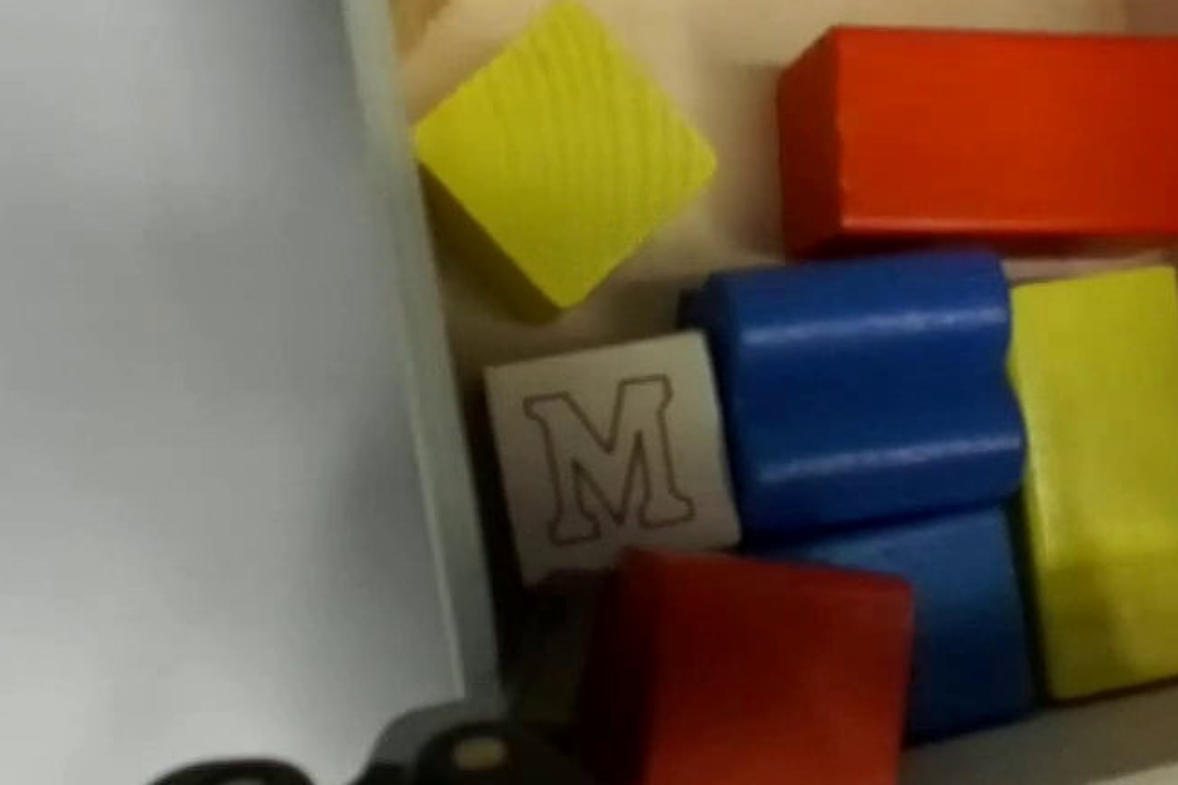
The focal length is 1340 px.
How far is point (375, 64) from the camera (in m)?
0.151
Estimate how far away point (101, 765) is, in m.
0.192
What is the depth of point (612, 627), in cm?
16.7
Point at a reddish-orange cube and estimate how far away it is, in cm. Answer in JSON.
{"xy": [777, 690], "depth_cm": 16.0}
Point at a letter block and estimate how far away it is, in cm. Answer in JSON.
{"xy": [609, 455], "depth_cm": 18.0}
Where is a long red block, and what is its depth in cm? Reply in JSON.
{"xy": [1018, 134], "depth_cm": 19.1}
